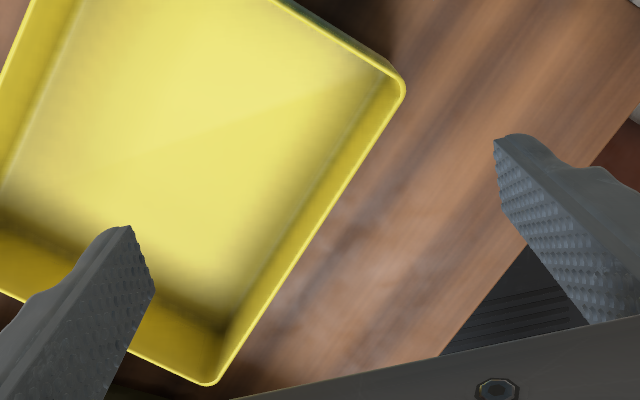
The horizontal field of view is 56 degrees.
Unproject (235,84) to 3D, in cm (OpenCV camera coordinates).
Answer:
(-5.0, -6.9, 36.2)

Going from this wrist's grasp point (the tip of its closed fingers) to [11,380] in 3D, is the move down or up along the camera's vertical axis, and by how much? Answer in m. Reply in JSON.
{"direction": "down", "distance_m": 0.029}

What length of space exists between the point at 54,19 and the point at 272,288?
0.620 feet

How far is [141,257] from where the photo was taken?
0.186 meters

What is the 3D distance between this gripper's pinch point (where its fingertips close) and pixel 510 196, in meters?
0.057

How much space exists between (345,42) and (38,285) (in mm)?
232

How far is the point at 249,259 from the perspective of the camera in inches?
15.91

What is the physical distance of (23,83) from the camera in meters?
0.332

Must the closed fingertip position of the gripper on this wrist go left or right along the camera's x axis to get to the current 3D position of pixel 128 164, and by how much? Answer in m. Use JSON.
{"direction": "left", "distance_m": 0.119}

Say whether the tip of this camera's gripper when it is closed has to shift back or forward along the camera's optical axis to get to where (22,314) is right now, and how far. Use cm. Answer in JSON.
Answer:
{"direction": "back", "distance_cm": 4.4}

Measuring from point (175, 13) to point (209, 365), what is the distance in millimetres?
216

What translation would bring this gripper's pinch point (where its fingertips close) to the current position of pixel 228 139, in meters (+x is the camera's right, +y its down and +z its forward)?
(-0.055, -0.043, 0.189)

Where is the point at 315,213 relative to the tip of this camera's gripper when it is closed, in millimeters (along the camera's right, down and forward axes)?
(-2, 2, 163)

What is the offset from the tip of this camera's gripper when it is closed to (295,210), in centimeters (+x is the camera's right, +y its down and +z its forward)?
(-1.5, 0.1, 20.5)

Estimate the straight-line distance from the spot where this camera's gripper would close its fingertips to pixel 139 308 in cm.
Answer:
5.9

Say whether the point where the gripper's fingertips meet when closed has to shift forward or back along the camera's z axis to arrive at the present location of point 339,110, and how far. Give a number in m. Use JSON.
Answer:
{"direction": "forward", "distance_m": 0.183}

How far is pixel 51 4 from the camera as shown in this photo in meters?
0.310

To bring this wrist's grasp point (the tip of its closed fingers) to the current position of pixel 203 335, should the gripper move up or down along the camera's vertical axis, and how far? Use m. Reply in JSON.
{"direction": "down", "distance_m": 0.086}

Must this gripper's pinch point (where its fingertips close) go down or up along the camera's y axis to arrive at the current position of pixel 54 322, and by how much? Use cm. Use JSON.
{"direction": "down", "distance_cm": 2.2}

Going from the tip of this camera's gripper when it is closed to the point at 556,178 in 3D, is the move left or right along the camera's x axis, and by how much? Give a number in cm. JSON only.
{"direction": "right", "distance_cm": 5.5}
